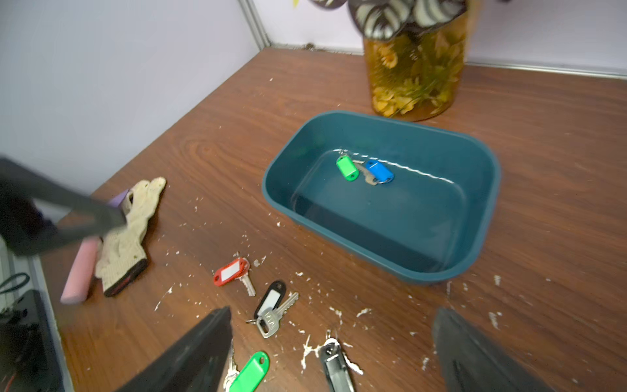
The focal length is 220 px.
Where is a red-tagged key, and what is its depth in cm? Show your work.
Pixel: (236, 268)
Endpoints: (214, 282), (248, 261)
Span in the image = √((248 - 214)² + (282 - 261)²) = 40 px
Actual span ≈ 5.2 cm
Depth = focal length × actual span / span in the image = 220 × 5.2 / 40 = 28.6 cm
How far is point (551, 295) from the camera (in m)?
0.204
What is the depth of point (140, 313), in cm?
30.5
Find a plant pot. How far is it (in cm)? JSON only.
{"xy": [414, 66], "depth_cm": 30.4}
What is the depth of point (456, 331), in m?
0.079
